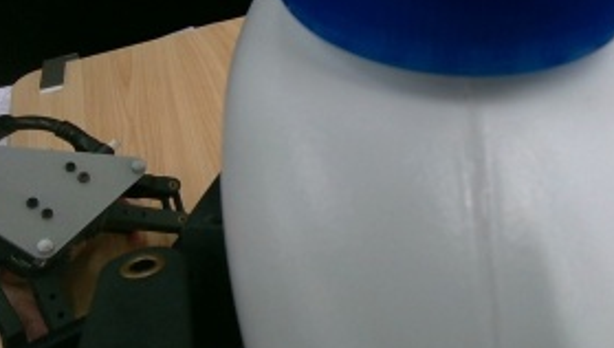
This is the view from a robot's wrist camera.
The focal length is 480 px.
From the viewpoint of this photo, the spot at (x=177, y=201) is 12 inches away.
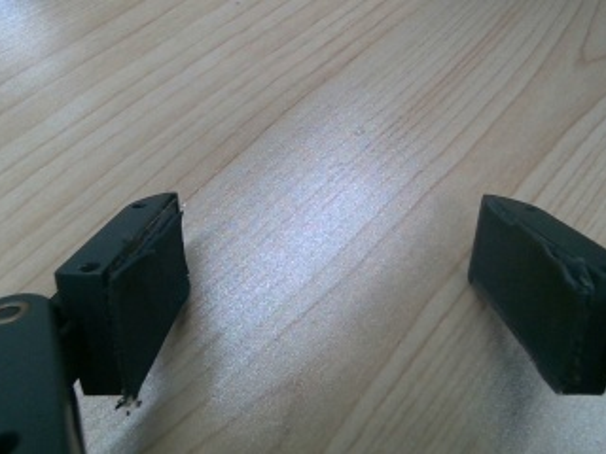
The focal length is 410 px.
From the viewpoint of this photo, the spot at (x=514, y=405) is 4 inches away.
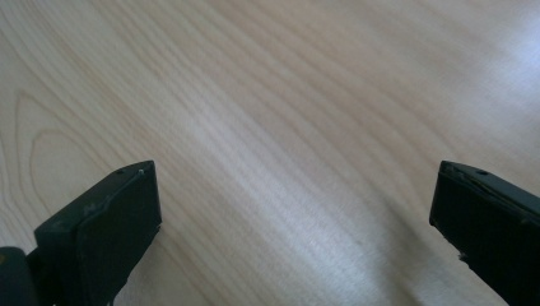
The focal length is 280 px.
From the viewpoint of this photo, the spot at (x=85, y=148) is 5 inches away.
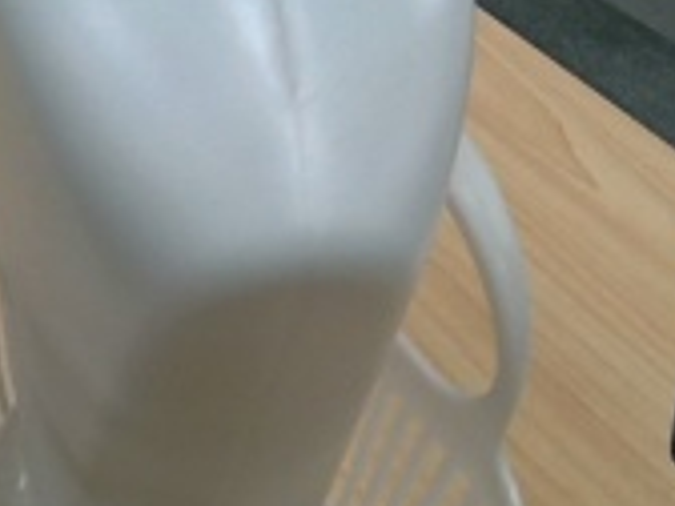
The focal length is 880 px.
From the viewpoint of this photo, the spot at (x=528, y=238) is 13 inches away.
